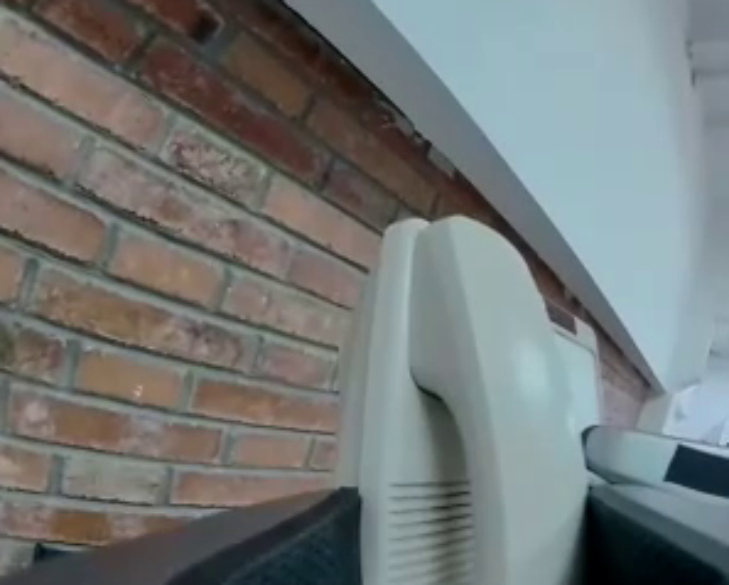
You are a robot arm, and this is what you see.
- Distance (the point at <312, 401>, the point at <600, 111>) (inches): 29.7
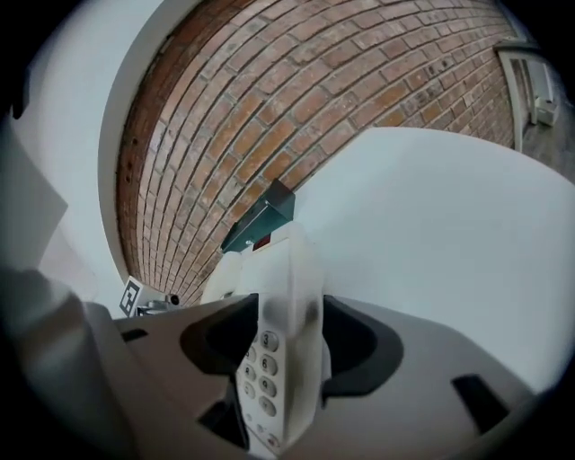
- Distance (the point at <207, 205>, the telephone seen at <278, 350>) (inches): 20.8
